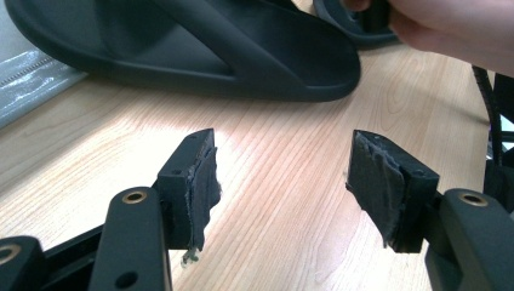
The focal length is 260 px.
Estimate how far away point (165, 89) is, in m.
0.219
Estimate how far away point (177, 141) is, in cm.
20.7
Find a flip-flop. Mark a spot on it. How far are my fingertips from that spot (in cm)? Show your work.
Where the fingertips would meet: at (280, 150), depth ≈ 11.2 cm
Flip-flop: at (212, 49), depth ≈ 20.2 cm
Forward = object depth - fingertip depth = 20.2 - 11.2 = 9.0 cm
Right of the fingertips ≈ -4.4 cm
Down from the fingertips ≈ -7.6 cm
Distance = √(forward² + right² + down²) = √(9.0² + (-4.4)² + (-7.6)²) = 12.6 cm
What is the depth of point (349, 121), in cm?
27.1
